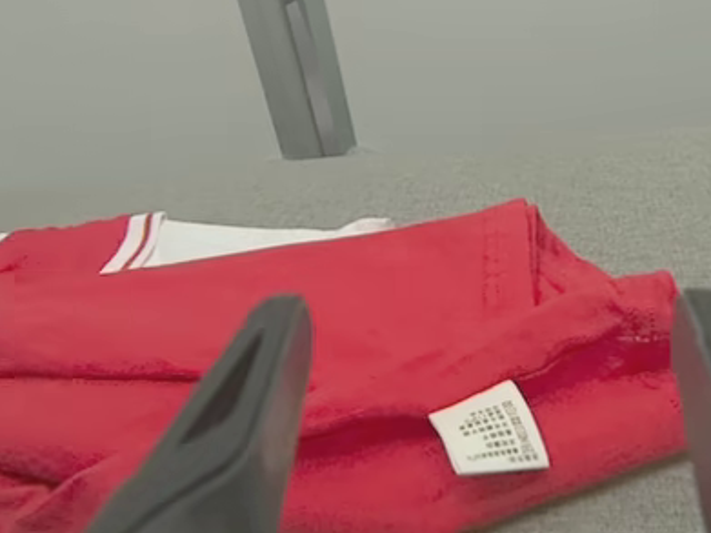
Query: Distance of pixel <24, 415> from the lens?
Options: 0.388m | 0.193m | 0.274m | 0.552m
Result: 0.274m
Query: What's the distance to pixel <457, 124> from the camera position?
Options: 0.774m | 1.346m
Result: 0.774m
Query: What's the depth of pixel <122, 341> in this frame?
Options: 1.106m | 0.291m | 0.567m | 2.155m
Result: 0.291m
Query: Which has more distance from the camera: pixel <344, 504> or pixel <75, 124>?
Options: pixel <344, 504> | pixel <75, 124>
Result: pixel <75, 124>
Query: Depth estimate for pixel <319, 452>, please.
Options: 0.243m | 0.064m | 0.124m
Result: 0.243m
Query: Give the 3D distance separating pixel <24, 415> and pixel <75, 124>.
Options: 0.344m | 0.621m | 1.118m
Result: 0.621m
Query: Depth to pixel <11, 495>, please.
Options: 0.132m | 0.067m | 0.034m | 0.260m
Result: 0.260m
